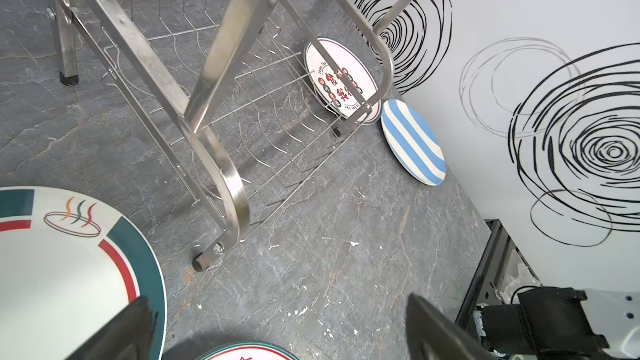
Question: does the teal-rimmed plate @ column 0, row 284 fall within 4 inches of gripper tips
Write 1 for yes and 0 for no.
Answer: 0

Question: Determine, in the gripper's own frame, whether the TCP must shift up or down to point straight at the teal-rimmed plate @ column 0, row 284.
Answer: down

